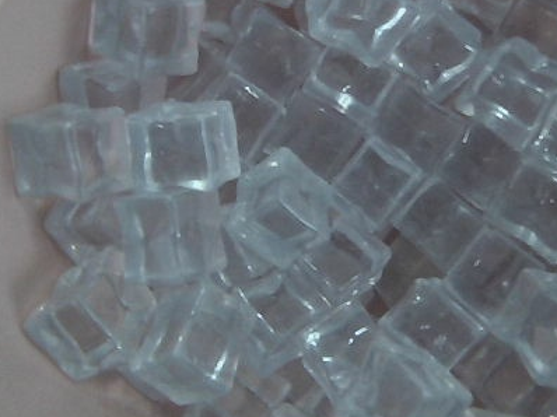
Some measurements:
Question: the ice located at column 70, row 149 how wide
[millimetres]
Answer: I'd estimate 27 millimetres.

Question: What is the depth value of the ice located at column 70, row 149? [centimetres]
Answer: Somewhere near 16 centimetres.

